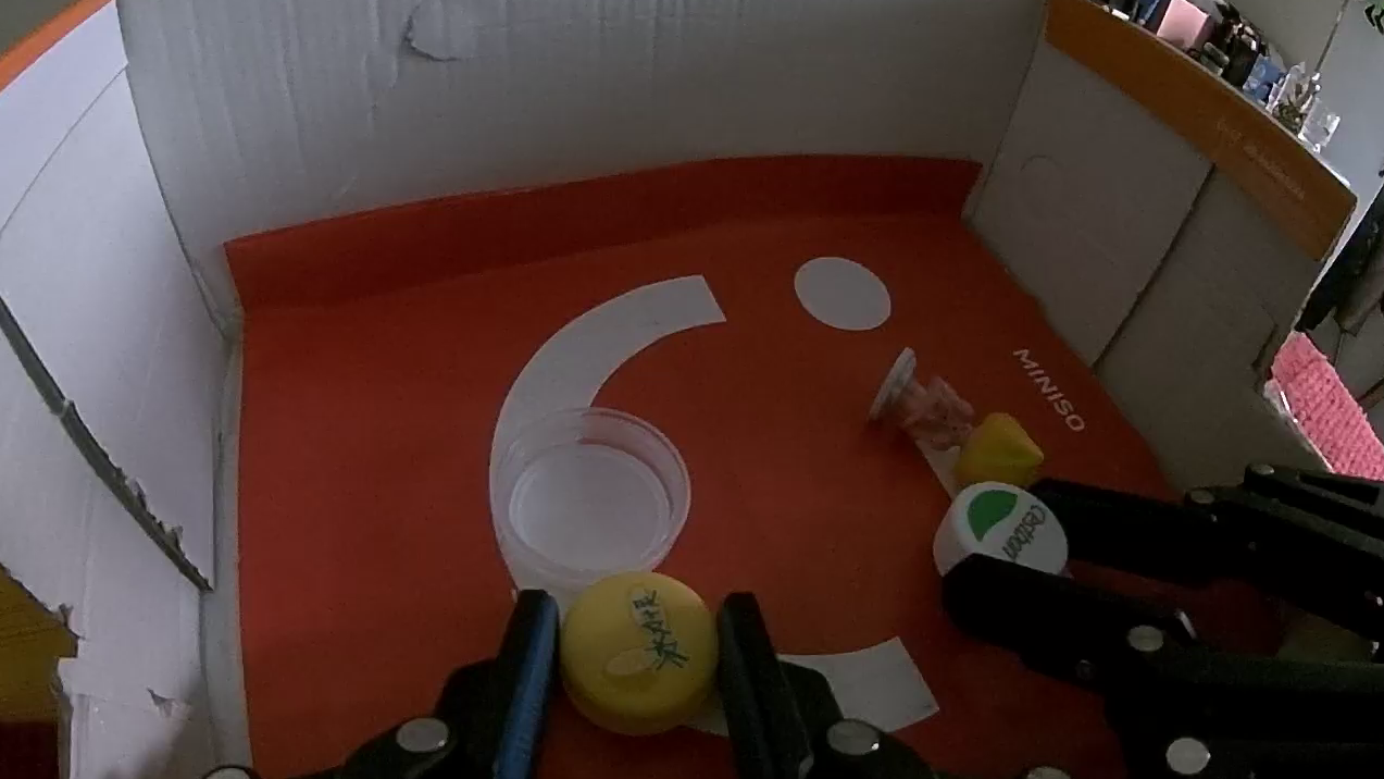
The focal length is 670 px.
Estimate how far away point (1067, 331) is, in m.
0.199
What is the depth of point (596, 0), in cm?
13.9
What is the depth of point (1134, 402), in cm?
17.8
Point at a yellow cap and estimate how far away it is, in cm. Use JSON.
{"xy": [637, 647], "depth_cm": 11.4}
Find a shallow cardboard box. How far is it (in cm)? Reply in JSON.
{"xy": [614, 49], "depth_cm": 15.1}
